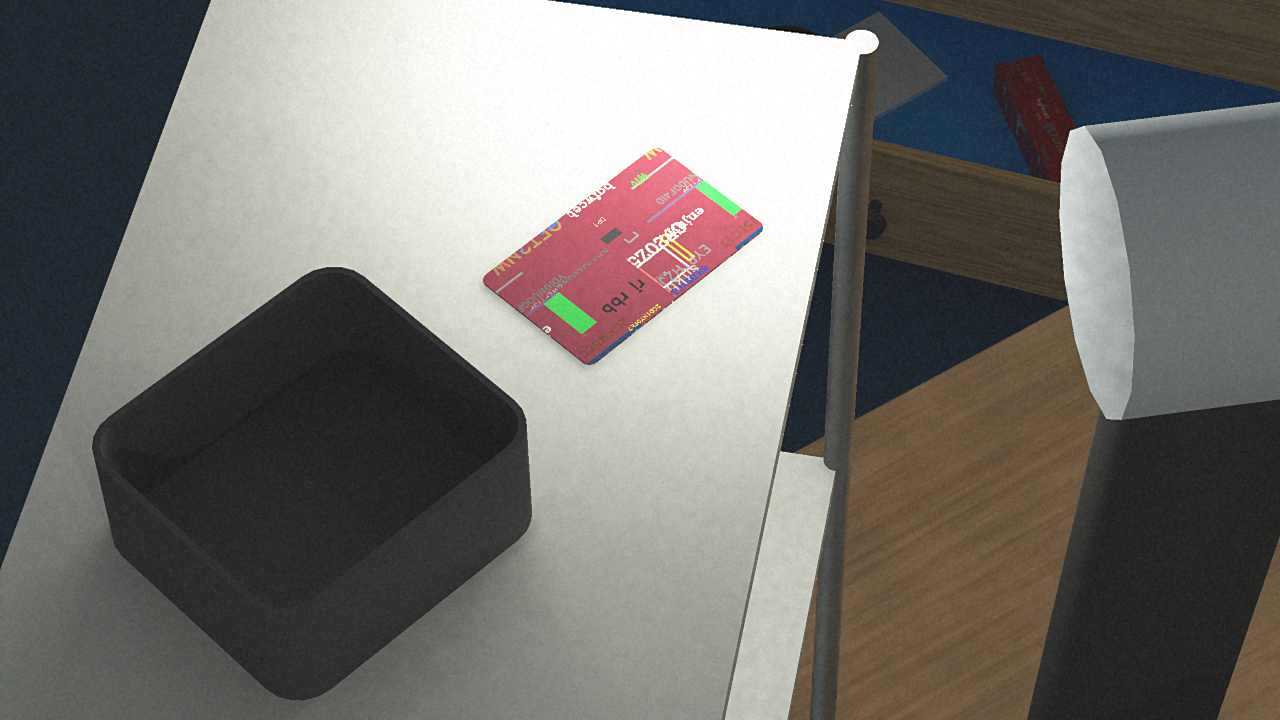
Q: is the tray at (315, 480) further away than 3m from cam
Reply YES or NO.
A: NO
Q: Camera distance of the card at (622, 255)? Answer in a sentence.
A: The card at (622, 255) sits about 1.176m away.
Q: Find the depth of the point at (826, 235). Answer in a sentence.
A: The point at (826, 235) sits about 2.785m away.
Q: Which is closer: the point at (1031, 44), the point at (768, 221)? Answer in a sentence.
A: The point at (768, 221) is nearer the lens.
